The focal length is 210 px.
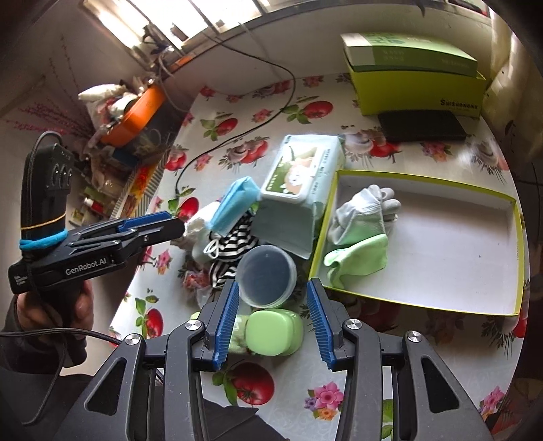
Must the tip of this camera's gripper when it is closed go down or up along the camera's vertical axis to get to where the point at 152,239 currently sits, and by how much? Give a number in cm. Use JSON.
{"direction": "up", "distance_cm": 2.9}

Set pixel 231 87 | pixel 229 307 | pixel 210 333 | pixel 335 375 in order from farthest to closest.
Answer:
pixel 231 87 > pixel 335 375 > pixel 229 307 > pixel 210 333

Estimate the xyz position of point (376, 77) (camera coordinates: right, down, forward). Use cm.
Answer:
(17.3, -25.2, 24.0)

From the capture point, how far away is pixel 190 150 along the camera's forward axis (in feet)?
1.671

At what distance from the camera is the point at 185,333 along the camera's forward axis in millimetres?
72

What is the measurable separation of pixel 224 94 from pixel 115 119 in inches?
14.15

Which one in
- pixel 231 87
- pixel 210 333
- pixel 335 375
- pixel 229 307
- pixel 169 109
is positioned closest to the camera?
pixel 210 333

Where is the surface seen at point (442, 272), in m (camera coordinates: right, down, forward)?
(0.201, 0.050, 0.181)

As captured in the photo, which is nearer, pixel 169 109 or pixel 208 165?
pixel 208 165

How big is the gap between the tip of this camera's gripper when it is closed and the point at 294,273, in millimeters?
88

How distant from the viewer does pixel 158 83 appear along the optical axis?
484mm

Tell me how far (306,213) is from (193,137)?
1.469 ft

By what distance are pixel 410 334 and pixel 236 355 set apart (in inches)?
10.16

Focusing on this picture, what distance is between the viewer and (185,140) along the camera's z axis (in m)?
0.503

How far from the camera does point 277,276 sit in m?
0.218

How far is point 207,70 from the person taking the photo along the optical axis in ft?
1.495

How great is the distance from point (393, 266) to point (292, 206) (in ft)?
0.467

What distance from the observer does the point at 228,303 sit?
0.099 m

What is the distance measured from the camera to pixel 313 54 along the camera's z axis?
0.363 meters

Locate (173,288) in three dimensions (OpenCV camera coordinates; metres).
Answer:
(-0.188, 0.111, 0.361)

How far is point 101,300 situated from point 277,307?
116.4 cm

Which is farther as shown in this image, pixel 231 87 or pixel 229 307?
pixel 231 87

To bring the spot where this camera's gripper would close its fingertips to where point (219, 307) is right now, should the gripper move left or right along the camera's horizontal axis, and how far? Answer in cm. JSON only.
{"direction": "left", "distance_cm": 2.6}

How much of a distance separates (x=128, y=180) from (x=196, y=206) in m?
0.483

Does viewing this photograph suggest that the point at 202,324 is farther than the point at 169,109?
No

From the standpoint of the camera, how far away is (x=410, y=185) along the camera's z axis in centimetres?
22.4

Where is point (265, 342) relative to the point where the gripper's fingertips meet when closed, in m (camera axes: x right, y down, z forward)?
(-0.007, 0.077, 0.061)
